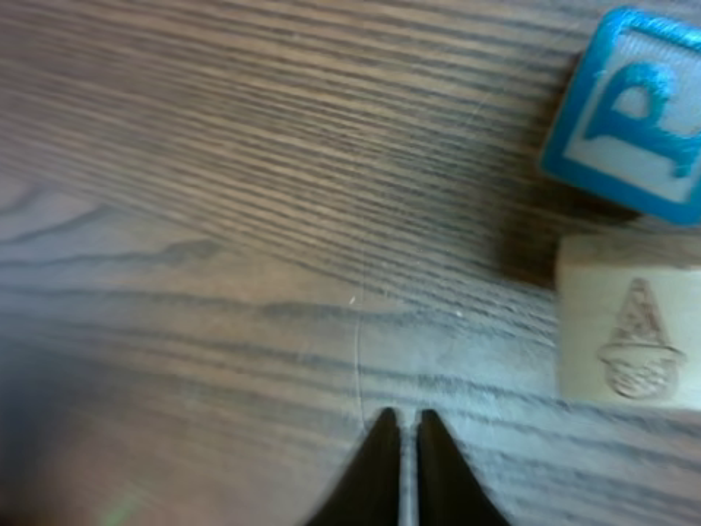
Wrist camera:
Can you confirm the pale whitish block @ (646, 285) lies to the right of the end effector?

yes

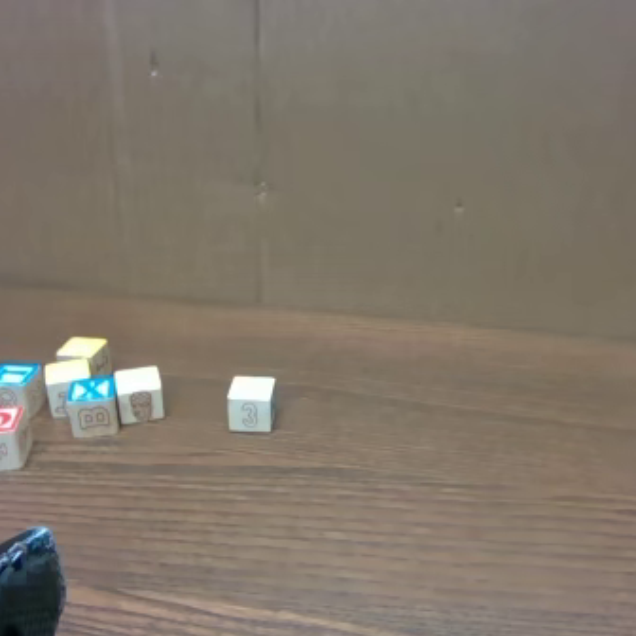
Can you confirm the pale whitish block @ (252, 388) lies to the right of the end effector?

no

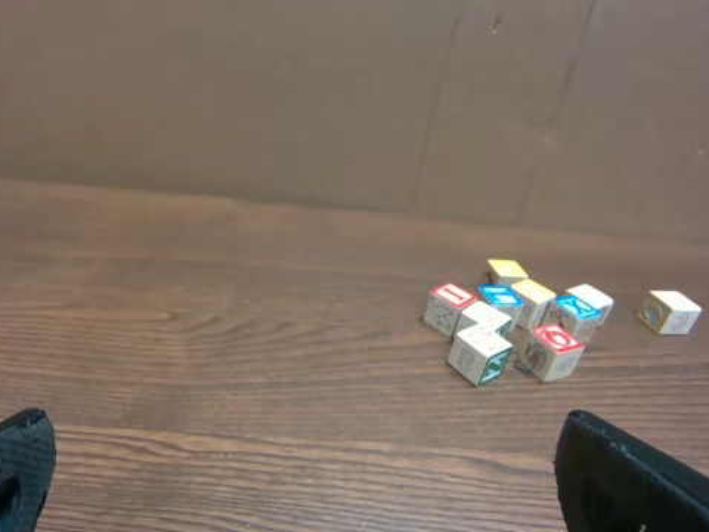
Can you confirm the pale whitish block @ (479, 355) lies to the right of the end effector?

yes

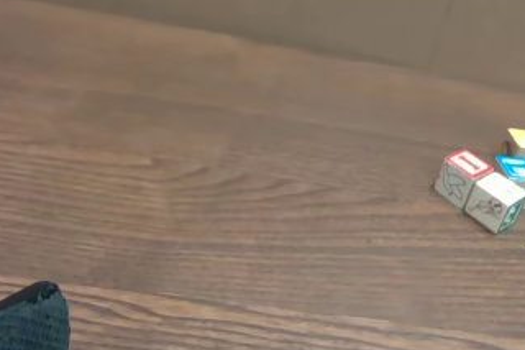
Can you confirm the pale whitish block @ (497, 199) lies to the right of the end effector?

yes

